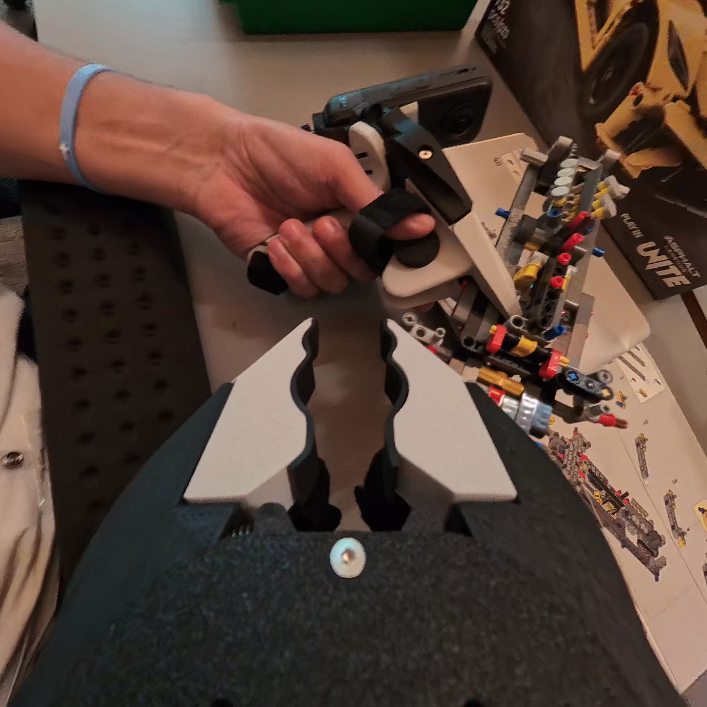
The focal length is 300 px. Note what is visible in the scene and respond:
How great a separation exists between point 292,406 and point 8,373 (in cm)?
26.1

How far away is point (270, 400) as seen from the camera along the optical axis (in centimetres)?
8.7

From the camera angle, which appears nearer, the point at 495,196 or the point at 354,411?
the point at 354,411

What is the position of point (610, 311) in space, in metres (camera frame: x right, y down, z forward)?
(0.255, -0.042, 0.295)

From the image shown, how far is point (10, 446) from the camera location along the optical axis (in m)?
0.195

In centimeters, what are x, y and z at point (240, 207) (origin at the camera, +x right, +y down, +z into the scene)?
(-6.7, -8.7, 17.7)

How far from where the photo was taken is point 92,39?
0.273m

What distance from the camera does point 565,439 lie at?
26.7 cm

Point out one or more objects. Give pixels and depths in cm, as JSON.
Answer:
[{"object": "dark product box", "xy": [566, 69], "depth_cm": 30.2}, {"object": "pale table", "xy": [275, 72], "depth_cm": 30.3}, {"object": "green bin", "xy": [352, 15], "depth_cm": 31.4}]

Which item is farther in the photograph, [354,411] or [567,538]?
[354,411]

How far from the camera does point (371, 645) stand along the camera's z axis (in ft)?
0.134

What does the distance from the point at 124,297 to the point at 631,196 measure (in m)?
0.472

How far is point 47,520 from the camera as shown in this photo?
0.197 m

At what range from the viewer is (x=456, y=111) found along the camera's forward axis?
20.3 centimetres

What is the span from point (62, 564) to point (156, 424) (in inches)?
3.52

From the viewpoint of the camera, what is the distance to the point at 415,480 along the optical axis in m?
0.068

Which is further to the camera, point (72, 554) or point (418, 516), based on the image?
point (72, 554)

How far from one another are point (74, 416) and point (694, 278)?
21.04 inches
